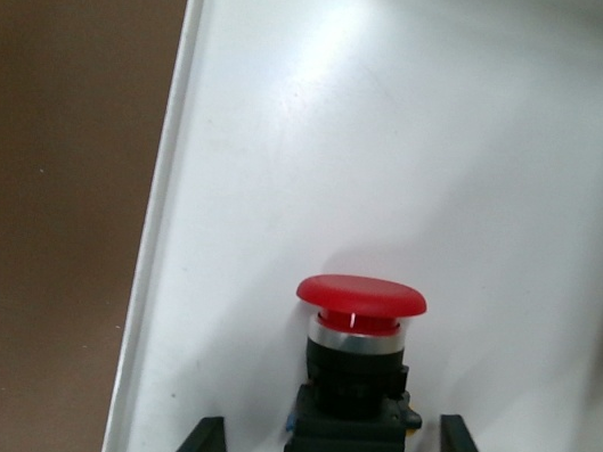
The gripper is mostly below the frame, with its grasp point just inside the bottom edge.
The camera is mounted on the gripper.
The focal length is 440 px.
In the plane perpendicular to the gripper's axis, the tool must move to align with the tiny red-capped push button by 0.01 meters to the right and 0.06 meters up.
